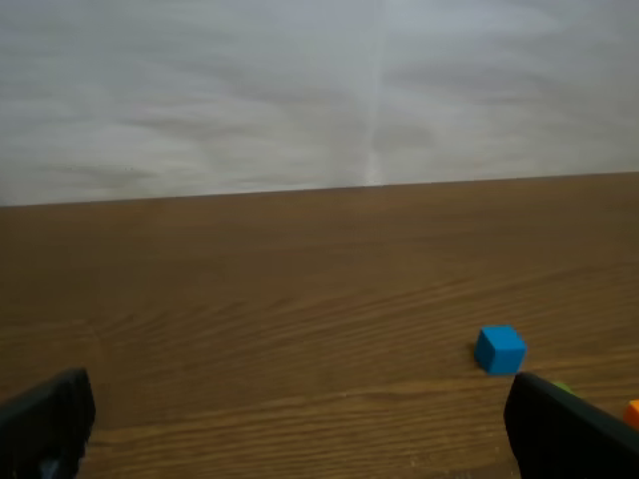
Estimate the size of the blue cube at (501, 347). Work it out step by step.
Physical size ≈ 3.8 cm
Edge pixels: (501, 326), (501, 374)
Size in pixels = 374 - 326 = 48 px
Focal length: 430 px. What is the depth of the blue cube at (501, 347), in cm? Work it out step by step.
Depth = focal length * physical size / size in pixels = 430 * 3.8 / 48 = 34.0 cm
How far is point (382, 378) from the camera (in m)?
0.34
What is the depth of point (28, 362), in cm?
34.3
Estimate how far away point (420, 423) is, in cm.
30.3
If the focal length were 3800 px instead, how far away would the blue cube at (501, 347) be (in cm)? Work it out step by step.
Depth = focal length * physical size / size in pixels = 3800 * 3.8 / 48 = 300.8 cm
